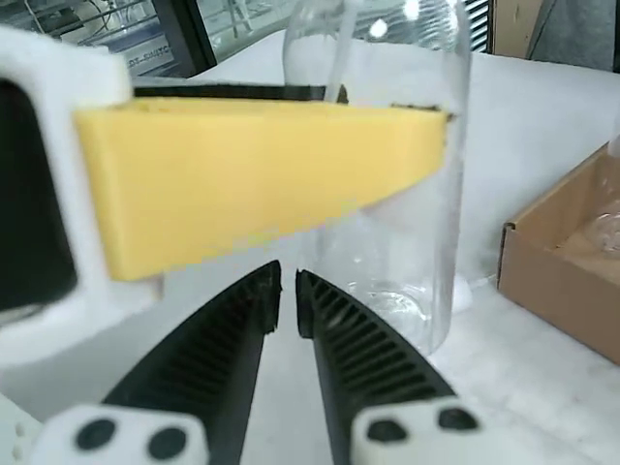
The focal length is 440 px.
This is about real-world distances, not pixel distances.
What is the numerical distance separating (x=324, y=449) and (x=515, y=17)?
950 millimetres

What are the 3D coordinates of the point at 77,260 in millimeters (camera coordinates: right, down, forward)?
(-37, 4, 68)

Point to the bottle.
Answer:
(407,243)

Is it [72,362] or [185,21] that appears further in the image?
[185,21]

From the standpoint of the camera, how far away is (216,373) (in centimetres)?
9.4

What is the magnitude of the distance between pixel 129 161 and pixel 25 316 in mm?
29

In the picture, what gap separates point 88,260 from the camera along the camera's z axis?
6.8 centimetres

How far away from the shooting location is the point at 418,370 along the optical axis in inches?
3.73

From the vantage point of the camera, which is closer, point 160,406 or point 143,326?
point 160,406

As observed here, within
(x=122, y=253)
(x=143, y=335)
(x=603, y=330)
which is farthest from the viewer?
(x=143, y=335)

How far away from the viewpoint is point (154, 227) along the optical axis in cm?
6.6

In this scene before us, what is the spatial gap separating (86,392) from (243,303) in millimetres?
208

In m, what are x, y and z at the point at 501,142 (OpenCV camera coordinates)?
(0.160, -0.079, 0.383)

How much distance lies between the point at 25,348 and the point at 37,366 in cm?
27.6

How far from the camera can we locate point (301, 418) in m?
0.233

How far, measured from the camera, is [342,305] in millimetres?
120

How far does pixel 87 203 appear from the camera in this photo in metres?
0.066

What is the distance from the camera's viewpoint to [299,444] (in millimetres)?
222
